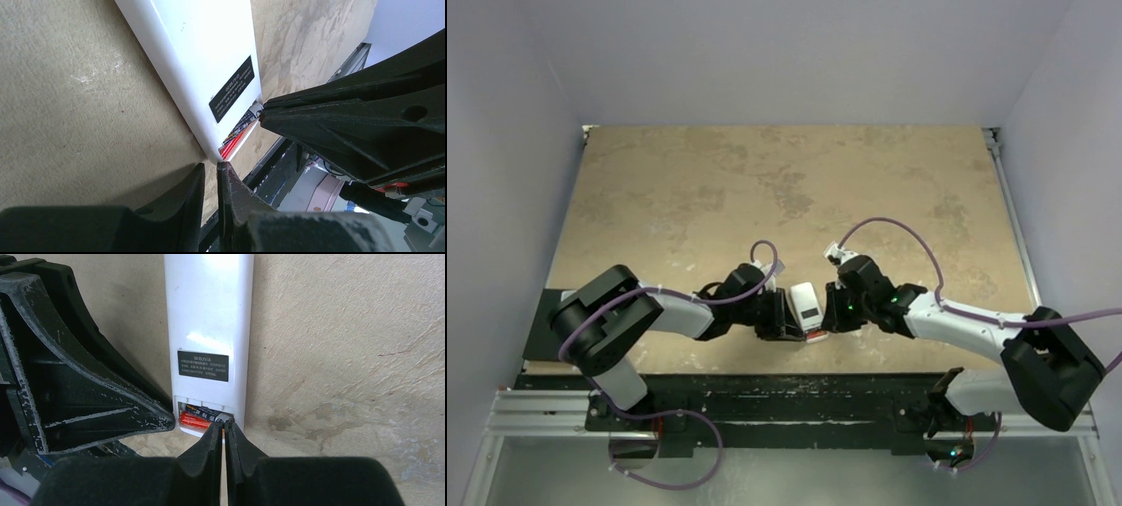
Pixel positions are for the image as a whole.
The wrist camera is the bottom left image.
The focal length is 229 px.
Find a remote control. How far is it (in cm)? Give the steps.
Location: (206, 317)
Endpoints: (168, 341), (249, 341)
Size in the image = 249 − 168 = 81 px
Real size ≈ 5.3 cm
Distance from the camera = focal length × real size / size in the image = 229 × 5.3 / 81 = 15.0 cm
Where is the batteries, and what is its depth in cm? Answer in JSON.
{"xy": [200, 414], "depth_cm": 16.3}
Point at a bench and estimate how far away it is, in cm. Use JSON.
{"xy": [340, 333], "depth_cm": 12.7}
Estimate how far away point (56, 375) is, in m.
0.121
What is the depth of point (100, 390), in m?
0.134
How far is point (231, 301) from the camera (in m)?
0.129
